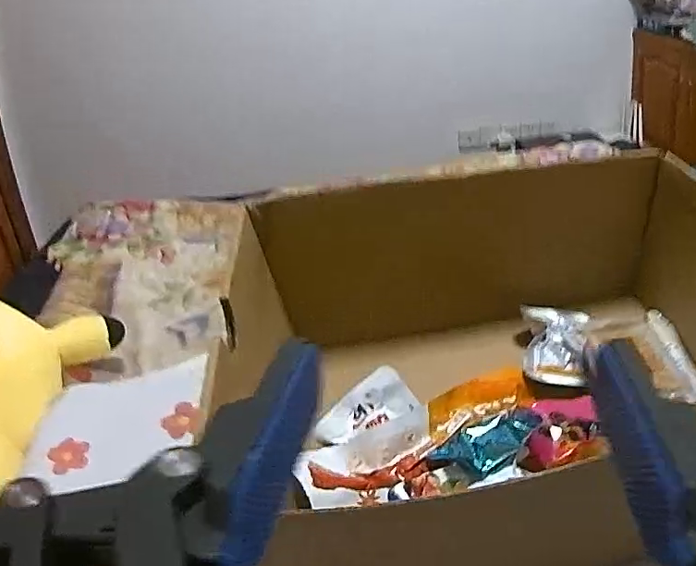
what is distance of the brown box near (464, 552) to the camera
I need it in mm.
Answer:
Roughly 198 mm.
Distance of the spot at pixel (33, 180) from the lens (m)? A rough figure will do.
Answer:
Roughly 1.99 m.
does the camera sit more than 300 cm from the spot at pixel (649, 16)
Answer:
Nope.
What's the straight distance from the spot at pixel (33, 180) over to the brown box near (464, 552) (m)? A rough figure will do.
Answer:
Roughly 2.27 m.
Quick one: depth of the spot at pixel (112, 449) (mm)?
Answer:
Roughly 363 mm.
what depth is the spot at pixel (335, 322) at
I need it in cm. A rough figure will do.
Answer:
Roughly 42 cm.
